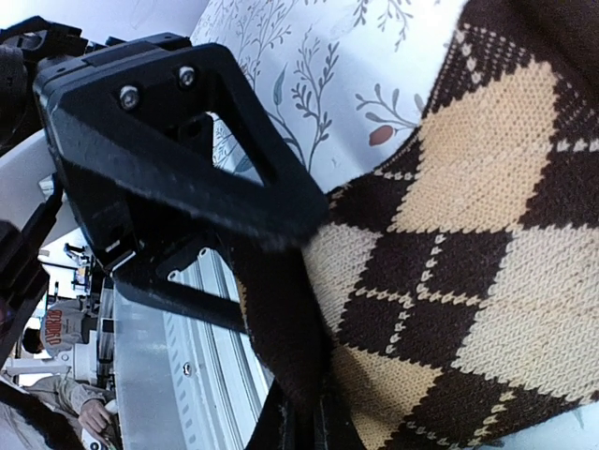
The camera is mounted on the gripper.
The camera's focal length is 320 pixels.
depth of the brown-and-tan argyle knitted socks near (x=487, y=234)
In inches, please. 2.6 in
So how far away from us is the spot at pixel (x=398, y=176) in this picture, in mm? 86 mm
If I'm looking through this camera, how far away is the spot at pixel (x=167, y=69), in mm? 84 mm
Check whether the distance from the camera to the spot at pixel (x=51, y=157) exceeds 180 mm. No
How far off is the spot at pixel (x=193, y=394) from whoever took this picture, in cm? 18.3 cm
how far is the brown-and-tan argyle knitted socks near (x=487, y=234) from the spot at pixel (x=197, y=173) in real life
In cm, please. 6.9 cm
